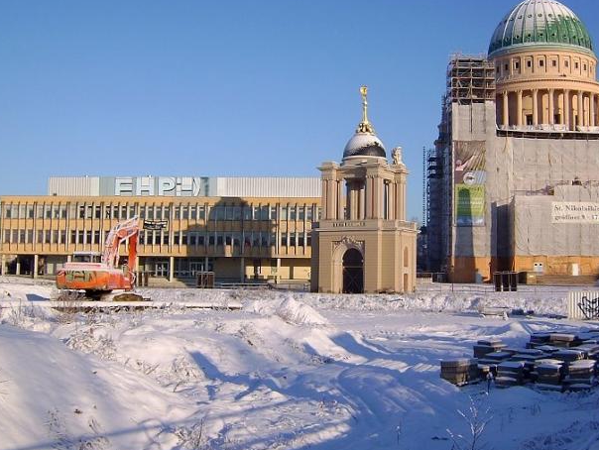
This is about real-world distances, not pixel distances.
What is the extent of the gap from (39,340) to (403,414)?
22.1 feet

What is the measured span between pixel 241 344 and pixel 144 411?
312 inches

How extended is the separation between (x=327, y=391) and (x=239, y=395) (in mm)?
1943

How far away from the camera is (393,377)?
17534 millimetres

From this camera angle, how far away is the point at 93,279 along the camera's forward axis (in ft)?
111

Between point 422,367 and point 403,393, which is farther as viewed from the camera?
point 422,367

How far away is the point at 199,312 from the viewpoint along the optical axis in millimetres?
30103

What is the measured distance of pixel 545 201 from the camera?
7292cm

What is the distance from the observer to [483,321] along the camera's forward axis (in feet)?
108

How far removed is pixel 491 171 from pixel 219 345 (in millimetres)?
60663

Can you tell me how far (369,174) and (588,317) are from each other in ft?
78.1

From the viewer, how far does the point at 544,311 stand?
1460 inches

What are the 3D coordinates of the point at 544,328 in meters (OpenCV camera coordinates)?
(9.67, 4.09, 29.66)

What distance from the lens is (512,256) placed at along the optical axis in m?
74.2

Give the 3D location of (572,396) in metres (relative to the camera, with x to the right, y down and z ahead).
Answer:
(5.65, 3.56, 15.56)

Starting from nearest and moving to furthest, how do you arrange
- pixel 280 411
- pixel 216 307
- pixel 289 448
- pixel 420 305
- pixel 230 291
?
pixel 289 448 < pixel 280 411 < pixel 216 307 < pixel 420 305 < pixel 230 291

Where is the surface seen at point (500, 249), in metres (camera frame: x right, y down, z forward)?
(20.67, 2.50, 77.46)

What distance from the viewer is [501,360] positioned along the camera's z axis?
1829 cm

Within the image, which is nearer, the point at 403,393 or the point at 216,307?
the point at 403,393

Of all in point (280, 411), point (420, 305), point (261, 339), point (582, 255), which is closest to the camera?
point (280, 411)

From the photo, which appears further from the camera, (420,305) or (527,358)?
(420,305)

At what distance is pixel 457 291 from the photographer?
53.1 meters

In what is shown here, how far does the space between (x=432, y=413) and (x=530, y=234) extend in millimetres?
61690
